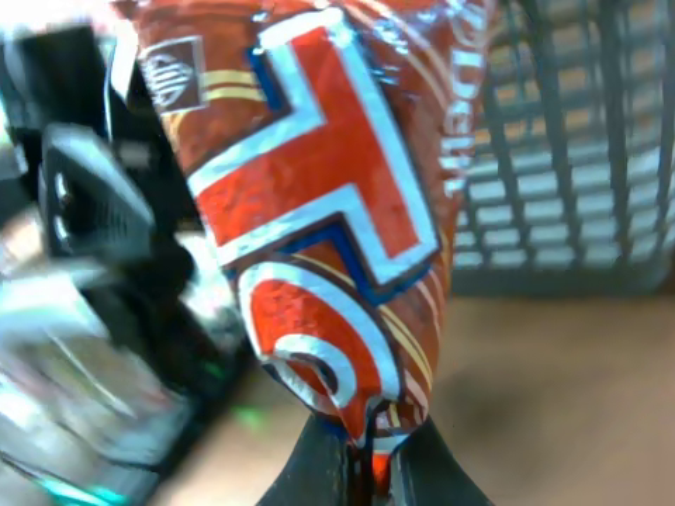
**The packet at (x=322, y=211) and the basket at (x=588, y=156): distance?
[A] 11.7 inches
[B] 6.7 inches**
[A] 11.7 inches

**Check if the packet at (x=322, y=211) is closer to camera than the basket at (x=588, y=156).
[A] No
[B] Yes**
[B] Yes

**What distance is the surface at (x=121, y=100) from the camera at?
[A] 10.2 inches
[B] 16.7 inches
[C] 6.2 inches**
[A] 10.2 inches

**Say whether the surface at (x=558, y=56) sits closer to the lens than the surface at (x=513, y=155) does.
[A] No
[B] Yes**
[B] Yes

